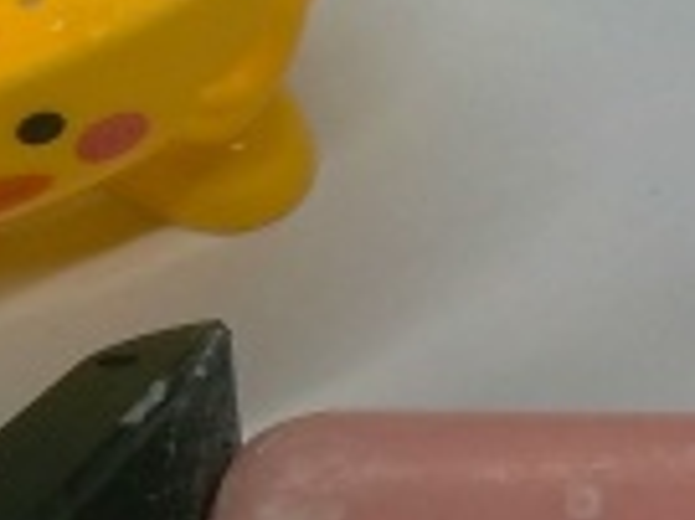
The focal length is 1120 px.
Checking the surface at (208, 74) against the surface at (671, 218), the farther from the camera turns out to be the surface at (671, 218).
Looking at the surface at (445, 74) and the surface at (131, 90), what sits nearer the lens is the surface at (131, 90).
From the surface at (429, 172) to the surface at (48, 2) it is 6.5cm.
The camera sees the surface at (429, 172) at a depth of 19.4cm.
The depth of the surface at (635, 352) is 17.0cm.
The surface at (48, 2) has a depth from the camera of 19.1cm.
